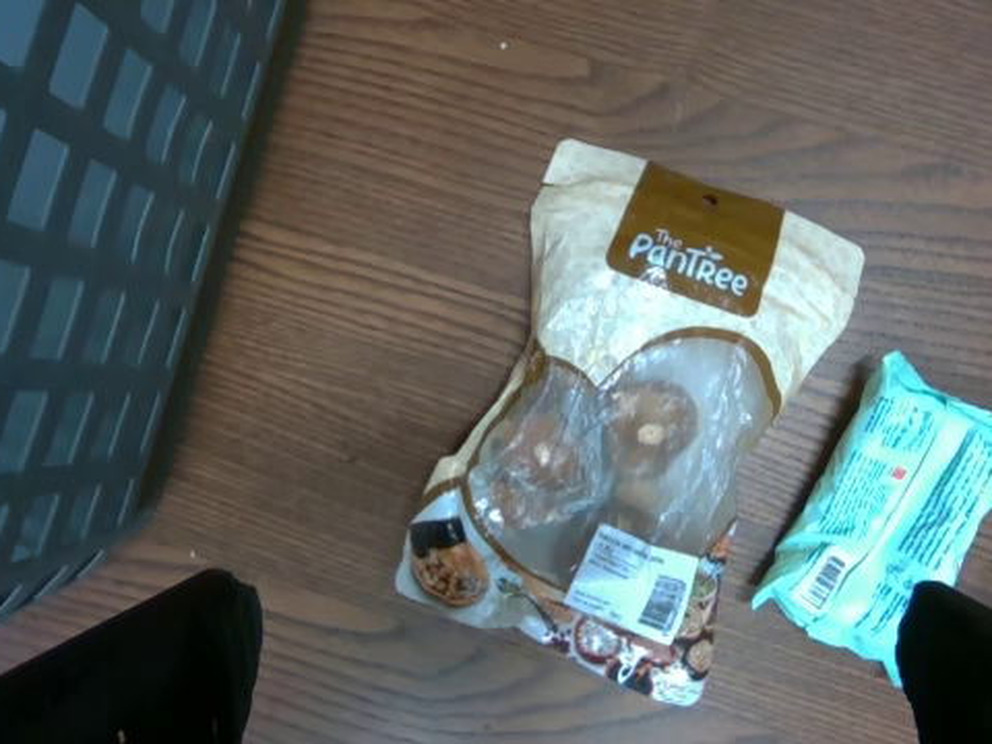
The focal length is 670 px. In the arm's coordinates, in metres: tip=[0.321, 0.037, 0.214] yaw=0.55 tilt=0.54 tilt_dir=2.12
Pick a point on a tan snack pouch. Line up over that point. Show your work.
Tan snack pouch: pixel (567, 540)
Where the gripper would land: (570, 490)
Error right in the picture ≈ -0.001 m
Error up in the picture ≈ -0.021 m
Picture right, in the arm's axes = (cos(yaw), sin(yaw)) = (cos(0.55), sin(0.55)) = (0.853, 0.523)
Picture up, in the arm's axes = (-sin(yaw), cos(yaw)) = (-0.523, 0.853)
Move = error right × picture right + error up × picture up = -0.001 × (0.853, 0.523) + (-0.021) × (-0.523, 0.853) = (0.010, -0.018) m
Goal = tip + move = (0.321, 0.037) + (0.010, -0.018) = (0.331, 0.019) m
Length of the move = √(0.010² + (-0.018)²) = 0.021 m
Lined up already (within 0.02 m)? 0.021 ≥ 0.02, so no
